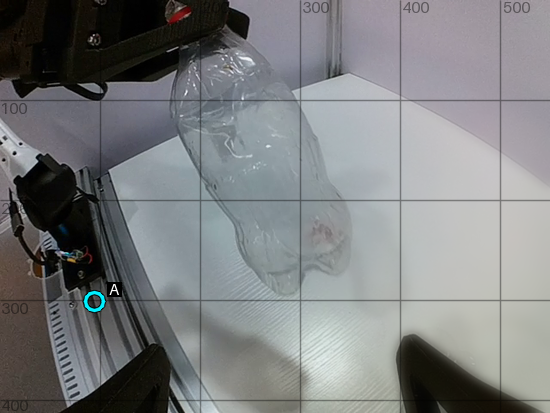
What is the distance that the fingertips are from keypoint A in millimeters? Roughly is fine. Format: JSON {"estimate_mm": 371}
